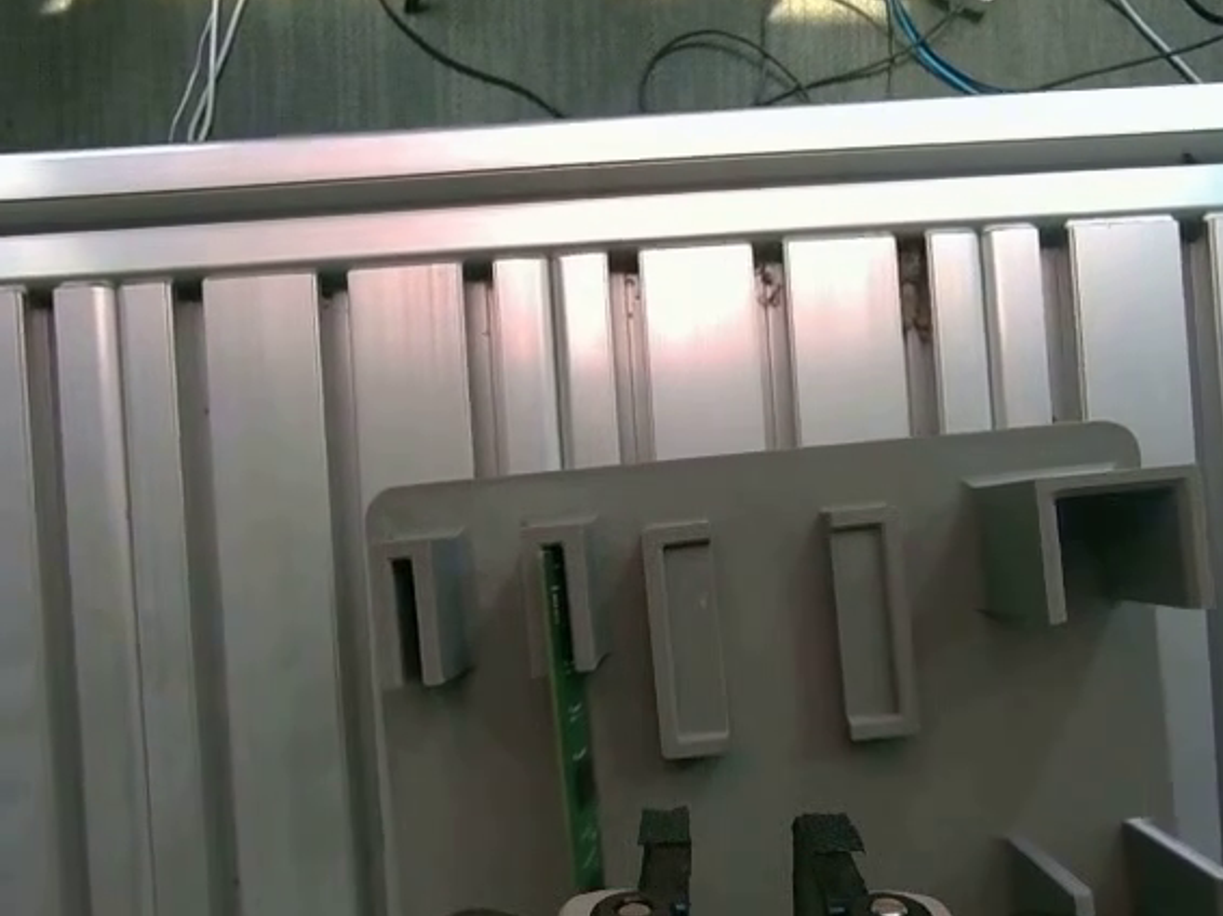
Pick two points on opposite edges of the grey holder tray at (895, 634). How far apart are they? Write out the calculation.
Physical span: about 20.7 cm
Edges: (385, 773), (1161, 700)
Apparent span = sqrt((1161 - 385)^2 + (773 - 700)^2) = 779 px
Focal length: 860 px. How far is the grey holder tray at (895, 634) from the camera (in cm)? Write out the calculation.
Distance = focal length * physical span / apparent span = 860 * 20.7 / 779 = 22.9 cm
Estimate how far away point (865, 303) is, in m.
0.235
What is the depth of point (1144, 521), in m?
0.203
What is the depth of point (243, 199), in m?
0.232
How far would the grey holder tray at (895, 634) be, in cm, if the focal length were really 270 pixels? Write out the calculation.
Distance = focal length * physical span / apparent span = 270 * 20.7 / 779 = 7.2 cm
